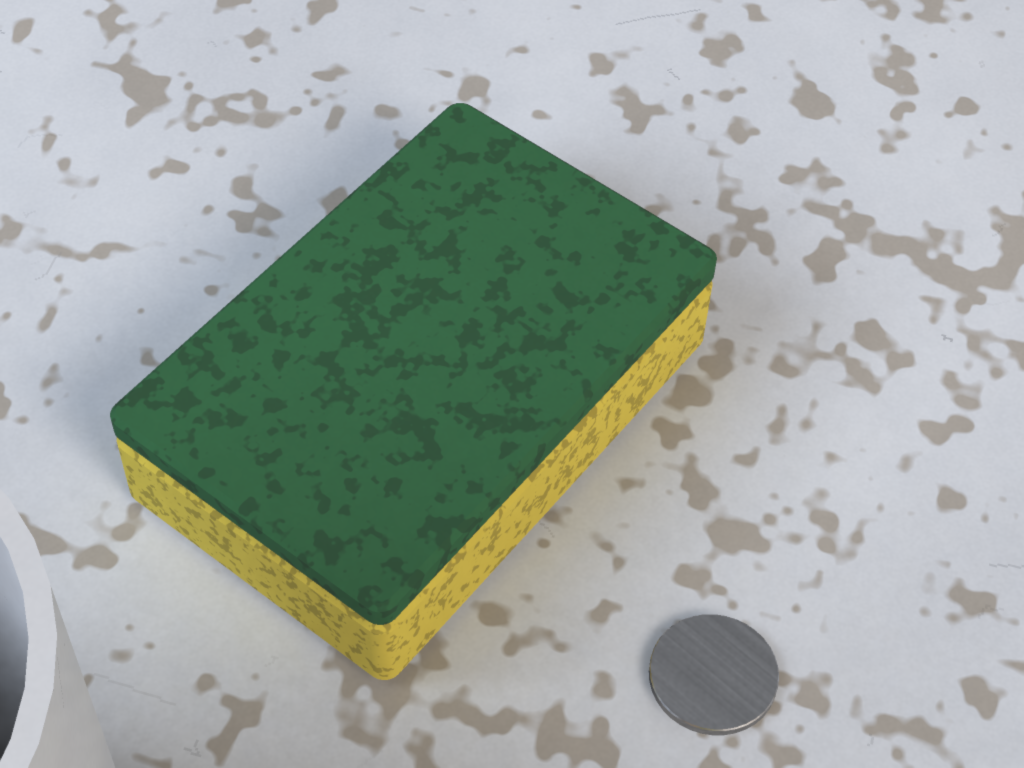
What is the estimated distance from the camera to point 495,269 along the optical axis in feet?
1.058

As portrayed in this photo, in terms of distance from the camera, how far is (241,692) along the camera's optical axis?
304 mm

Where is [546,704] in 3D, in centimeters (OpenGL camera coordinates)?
(0.5, -5.1, -30.4)

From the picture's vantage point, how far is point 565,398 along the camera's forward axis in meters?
0.307

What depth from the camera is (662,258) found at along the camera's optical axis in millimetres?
325

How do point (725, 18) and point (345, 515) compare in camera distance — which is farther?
point (725, 18)

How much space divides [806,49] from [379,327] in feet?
0.413

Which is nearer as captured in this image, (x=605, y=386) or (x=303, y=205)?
(x=605, y=386)

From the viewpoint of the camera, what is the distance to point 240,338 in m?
0.313

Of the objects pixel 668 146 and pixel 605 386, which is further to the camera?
pixel 668 146

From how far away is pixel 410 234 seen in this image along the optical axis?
1.071ft

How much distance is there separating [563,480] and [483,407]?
0.023 meters

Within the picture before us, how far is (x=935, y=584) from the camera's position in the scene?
12.52 inches

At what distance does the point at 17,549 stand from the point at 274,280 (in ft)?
0.382

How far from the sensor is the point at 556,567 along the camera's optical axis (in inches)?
12.53

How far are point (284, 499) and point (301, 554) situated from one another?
10 mm

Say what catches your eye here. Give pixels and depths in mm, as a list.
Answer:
- sponge (415,383): 308 mm

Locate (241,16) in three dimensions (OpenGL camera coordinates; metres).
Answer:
(-0.056, 0.075, -0.392)
